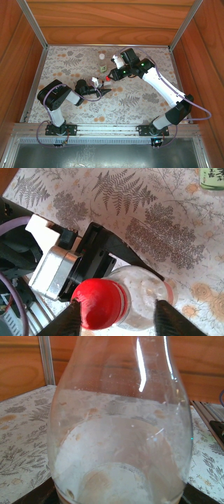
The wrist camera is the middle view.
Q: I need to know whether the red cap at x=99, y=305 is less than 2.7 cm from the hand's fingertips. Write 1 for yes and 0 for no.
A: 1
